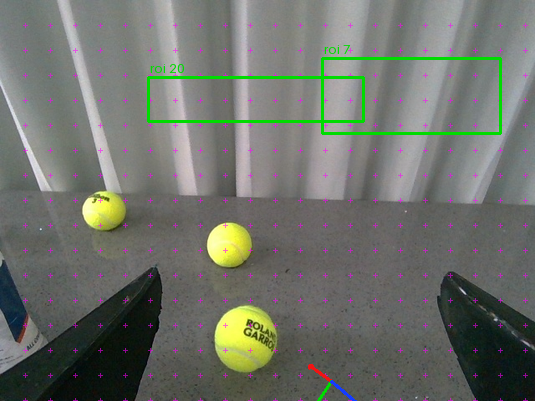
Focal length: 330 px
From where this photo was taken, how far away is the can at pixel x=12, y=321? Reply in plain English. Around 30.8 centimeters.
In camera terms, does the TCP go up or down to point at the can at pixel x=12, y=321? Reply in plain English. Shift down.
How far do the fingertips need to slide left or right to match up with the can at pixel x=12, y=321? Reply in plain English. From here, 24.6 centimeters left.
